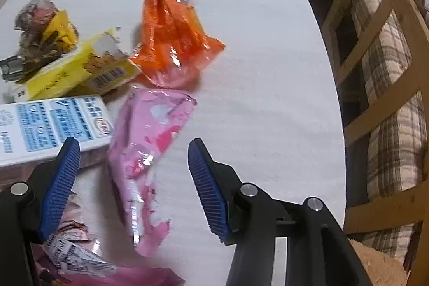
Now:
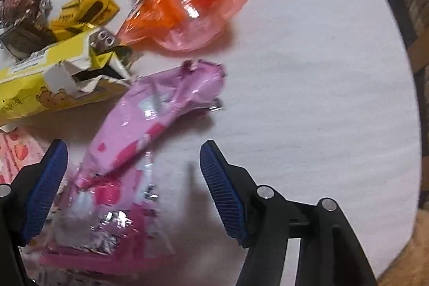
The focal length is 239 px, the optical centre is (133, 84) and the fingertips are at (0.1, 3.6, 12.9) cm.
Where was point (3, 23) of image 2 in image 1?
[27, 33]
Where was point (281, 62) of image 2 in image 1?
[236, 107]
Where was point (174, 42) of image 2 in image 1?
[159, 80]
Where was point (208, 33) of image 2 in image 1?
[184, 78]
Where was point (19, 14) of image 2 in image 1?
[42, 30]
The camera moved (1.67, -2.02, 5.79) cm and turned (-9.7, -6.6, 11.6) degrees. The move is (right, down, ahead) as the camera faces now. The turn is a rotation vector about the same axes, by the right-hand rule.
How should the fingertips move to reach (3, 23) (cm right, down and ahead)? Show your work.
In image 1: (27, 33)
Lens distortion: too large to triangulate
Depth: about 21.4 cm
Right of the camera: about -13.3 cm
Down from the camera: about -6.3 cm
Offset = (right, down, depth) - fingertips = (-13.3, -6.3, 21.4) - (0.1, 3.6, 12.9) = (-13.4, -9.9, 8.5) cm
If I closed now, would that point be between the fingertips? no
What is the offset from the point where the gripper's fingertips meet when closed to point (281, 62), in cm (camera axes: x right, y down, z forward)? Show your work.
In image 1: (236, 107)
Lens distortion: too large to triangulate
Depth: about 14.0 cm
Right of the camera: about 10.1 cm
Down from the camera: about -1.5 cm
Offset = (right, down, depth) - fingertips = (10.1, -1.5, 14.0) - (0.1, 3.6, 12.9) = (10.0, -5.1, 1.1) cm
If I closed now, would that point be between the fingertips? no
